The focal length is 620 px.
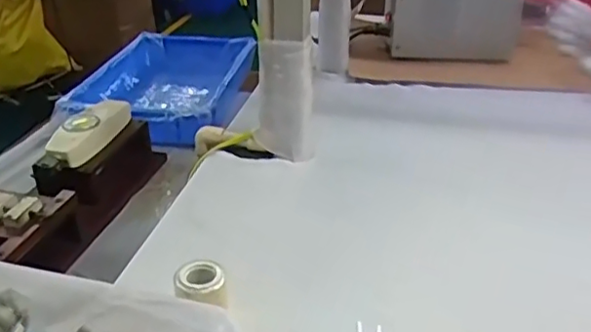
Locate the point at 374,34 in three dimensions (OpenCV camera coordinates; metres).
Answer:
(0.167, -0.275, 1.309)

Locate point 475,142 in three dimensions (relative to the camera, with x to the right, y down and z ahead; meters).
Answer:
(0.287, -0.038, 0.995)

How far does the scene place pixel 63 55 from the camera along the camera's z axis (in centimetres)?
260.6

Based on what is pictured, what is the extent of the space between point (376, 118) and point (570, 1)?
0.68 m

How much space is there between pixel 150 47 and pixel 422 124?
0.74 m

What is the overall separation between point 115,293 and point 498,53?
1116 millimetres

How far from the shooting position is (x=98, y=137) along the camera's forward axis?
0.95m

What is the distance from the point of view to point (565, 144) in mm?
989

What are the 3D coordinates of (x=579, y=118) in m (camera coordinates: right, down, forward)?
(0.463, -0.077, 1.018)

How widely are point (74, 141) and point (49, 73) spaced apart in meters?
1.86

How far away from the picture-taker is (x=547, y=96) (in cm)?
103.0

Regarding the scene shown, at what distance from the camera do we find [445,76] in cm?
126.9

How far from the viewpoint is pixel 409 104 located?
103.9cm

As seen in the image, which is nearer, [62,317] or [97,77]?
[62,317]

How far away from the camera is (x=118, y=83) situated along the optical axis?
1.31m

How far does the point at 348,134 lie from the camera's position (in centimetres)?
98.1

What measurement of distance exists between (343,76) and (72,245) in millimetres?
556

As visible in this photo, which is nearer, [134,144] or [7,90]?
[134,144]

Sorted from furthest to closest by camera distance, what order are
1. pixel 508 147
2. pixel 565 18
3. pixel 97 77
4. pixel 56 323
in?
pixel 565 18, pixel 97 77, pixel 508 147, pixel 56 323

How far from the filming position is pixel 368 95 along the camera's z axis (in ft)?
3.48

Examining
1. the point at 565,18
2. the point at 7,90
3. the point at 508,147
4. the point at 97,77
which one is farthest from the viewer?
the point at 7,90

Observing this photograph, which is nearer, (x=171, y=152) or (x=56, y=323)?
(x=56, y=323)

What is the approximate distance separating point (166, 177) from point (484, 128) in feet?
1.74
